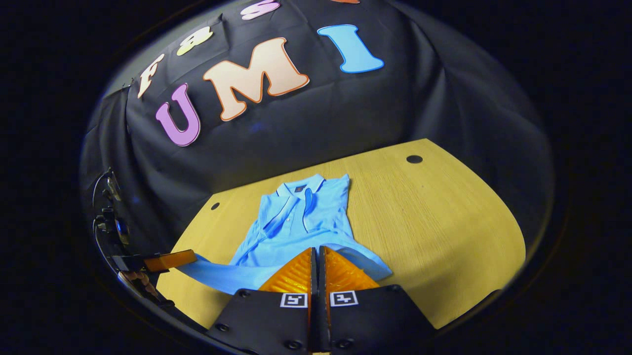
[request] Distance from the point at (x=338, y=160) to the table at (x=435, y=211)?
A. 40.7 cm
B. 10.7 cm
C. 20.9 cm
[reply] A
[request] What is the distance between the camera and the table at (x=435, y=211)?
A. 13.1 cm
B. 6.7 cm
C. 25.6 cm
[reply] C
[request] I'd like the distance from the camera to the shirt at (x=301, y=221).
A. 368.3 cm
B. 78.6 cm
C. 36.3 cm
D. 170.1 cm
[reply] C
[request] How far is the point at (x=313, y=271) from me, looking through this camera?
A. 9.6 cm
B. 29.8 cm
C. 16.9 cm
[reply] A
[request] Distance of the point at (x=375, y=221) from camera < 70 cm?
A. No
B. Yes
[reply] B
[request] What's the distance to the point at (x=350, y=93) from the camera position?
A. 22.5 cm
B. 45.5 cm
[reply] B
